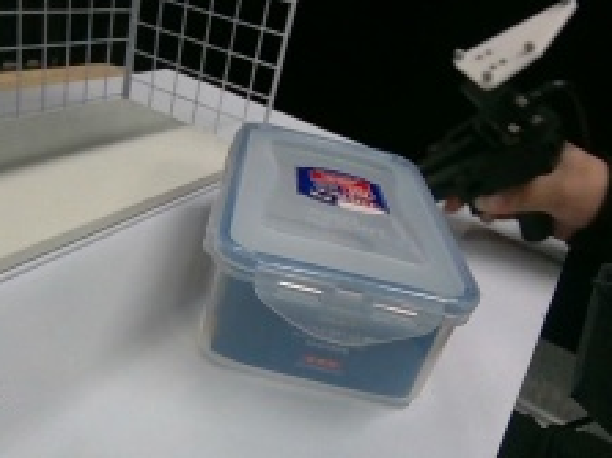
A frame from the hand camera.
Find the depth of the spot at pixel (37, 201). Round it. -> Roughly 14 in
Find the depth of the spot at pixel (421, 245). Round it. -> Roughly 12 in
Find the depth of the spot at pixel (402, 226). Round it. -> Roughly 13 in
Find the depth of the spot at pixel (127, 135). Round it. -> Roughly 19 in
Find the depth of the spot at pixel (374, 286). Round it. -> Roughly 10 in
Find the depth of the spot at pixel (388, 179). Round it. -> Roughly 15 in
